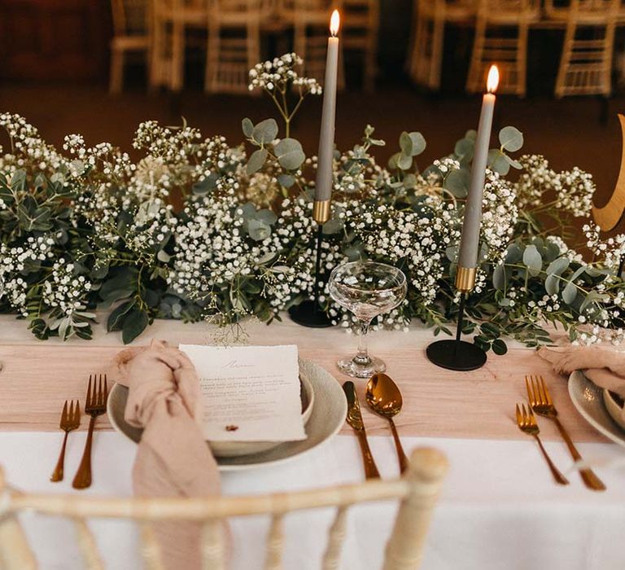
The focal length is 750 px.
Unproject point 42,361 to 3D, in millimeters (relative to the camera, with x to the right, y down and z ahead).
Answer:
(-467, 133, 1297)

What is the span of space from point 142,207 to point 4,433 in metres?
0.53

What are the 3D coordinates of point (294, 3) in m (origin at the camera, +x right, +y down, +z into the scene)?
(-0.14, -2.18, 5.80)

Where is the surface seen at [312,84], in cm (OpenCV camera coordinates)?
(0, -41, 154)

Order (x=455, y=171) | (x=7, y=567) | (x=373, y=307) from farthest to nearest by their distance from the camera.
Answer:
1. (x=455, y=171)
2. (x=373, y=307)
3. (x=7, y=567)

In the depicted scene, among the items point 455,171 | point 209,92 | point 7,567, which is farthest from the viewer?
point 209,92

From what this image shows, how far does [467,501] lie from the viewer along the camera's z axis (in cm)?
98

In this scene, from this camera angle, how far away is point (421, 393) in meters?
1.24

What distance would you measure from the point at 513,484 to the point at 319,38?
211 inches

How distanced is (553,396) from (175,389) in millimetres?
621

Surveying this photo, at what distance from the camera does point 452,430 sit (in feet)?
3.76

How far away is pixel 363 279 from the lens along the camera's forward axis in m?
1.35

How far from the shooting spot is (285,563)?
3.12ft

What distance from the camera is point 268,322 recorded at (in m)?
1.46

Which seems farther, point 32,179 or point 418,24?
point 418,24

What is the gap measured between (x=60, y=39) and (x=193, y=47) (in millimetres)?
1064

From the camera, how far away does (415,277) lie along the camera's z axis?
1.49 metres

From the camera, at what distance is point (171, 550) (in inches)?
33.0

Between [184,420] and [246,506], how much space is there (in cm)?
35

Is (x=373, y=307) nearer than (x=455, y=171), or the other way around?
(x=373, y=307)

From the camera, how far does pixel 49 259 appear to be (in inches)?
59.6

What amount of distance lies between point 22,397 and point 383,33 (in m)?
5.91

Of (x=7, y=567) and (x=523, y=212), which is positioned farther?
(x=523, y=212)
